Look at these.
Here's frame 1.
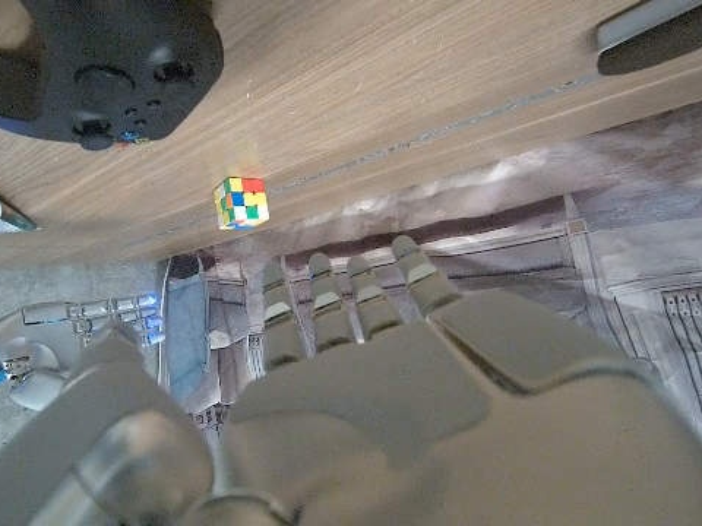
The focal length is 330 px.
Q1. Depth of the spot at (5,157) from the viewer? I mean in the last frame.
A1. 25.6 centimetres

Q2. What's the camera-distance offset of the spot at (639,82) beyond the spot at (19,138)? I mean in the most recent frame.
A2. 20.2 centimetres

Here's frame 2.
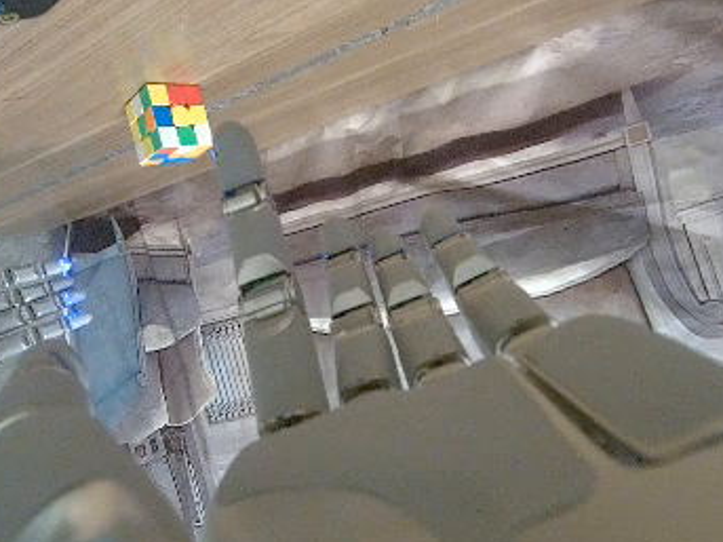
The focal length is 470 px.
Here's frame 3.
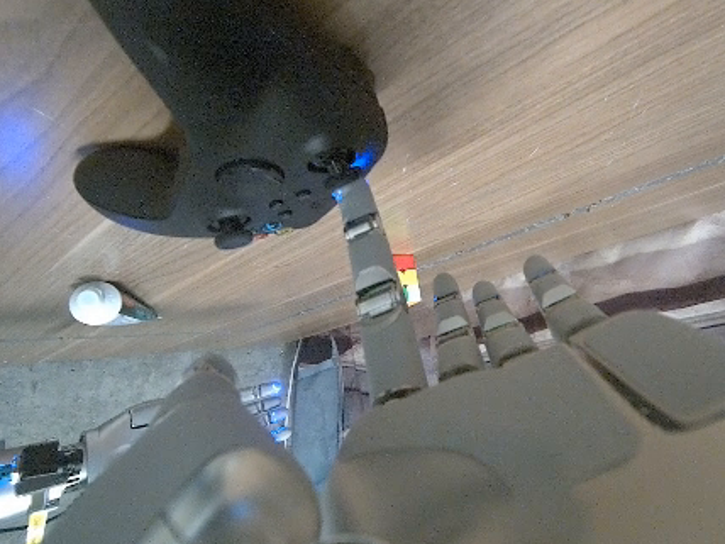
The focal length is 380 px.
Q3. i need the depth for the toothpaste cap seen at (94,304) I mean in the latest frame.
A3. 38.7 centimetres

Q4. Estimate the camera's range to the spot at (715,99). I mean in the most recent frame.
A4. 21.8 centimetres

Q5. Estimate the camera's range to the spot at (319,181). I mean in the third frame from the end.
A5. 54.1 centimetres

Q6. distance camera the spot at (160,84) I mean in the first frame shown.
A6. 15.1 centimetres

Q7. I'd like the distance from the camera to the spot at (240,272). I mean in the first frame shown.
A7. 90.5 centimetres

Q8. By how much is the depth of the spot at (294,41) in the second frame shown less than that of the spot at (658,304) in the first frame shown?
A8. 17.2 centimetres

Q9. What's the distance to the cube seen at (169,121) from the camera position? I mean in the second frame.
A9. 43.2 centimetres

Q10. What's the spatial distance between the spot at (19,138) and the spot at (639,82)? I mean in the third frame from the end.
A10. 65.1 centimetres

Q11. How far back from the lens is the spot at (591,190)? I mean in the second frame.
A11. 67.0 centimetres

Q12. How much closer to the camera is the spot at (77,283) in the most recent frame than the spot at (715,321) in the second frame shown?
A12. 21.0 centimetres

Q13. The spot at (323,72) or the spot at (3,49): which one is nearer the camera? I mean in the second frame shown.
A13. The spot at (3,49)

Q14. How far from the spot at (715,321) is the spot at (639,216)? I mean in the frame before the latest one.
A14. 14.9 centimetres

